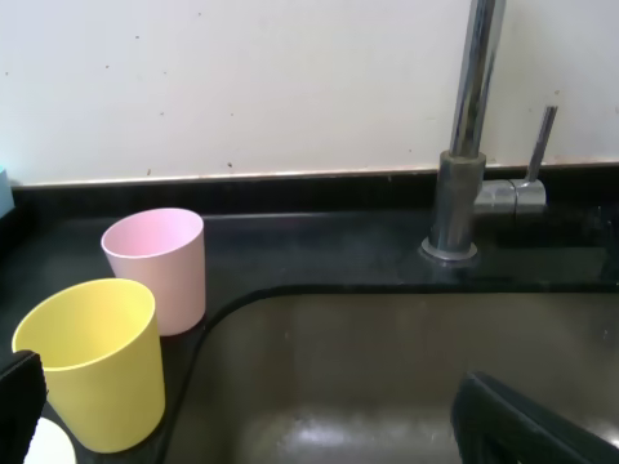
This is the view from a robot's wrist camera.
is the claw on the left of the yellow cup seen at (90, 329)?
no
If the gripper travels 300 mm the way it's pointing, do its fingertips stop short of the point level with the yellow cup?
no
